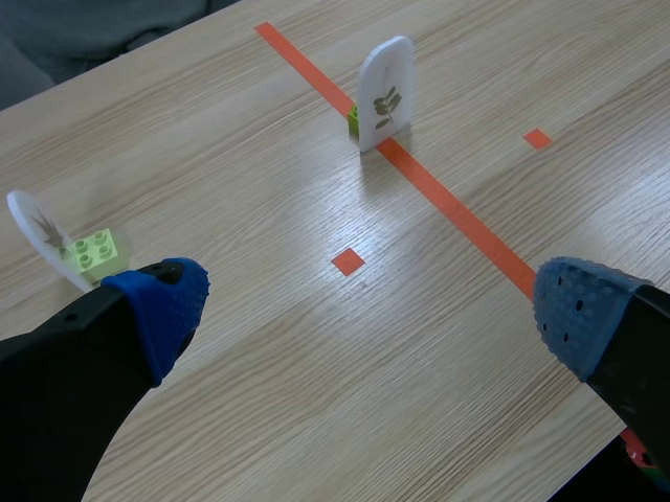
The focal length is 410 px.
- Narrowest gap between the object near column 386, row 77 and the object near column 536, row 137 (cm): 11 cm
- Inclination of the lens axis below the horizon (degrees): 63 deg
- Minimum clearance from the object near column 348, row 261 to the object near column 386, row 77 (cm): 10 cm
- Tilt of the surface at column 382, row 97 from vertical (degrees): 3 deg
